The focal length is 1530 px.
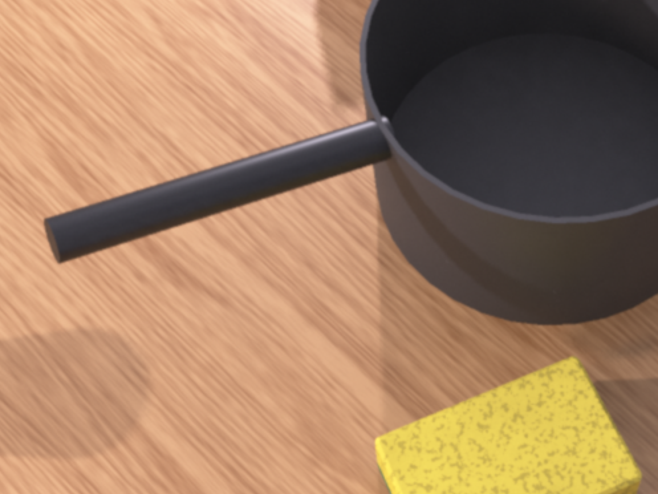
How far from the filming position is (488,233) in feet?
2.420

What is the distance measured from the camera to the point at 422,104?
0.884 metres

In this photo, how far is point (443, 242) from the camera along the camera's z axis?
77.4cm

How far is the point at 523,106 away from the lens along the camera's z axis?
0.878 metres

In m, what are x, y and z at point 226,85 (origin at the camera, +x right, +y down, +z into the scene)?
(-0.060, -0.095, 0.905)

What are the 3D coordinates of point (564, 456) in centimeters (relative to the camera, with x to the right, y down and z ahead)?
(11.5, 10.2, 74.2)

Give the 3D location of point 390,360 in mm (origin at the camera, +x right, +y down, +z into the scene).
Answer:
(33, 60, 811)

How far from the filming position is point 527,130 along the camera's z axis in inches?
34.25

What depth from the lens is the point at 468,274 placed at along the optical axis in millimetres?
787

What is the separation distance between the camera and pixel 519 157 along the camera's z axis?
0.862m

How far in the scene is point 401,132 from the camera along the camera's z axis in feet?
2.873

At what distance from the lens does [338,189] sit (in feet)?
2.837
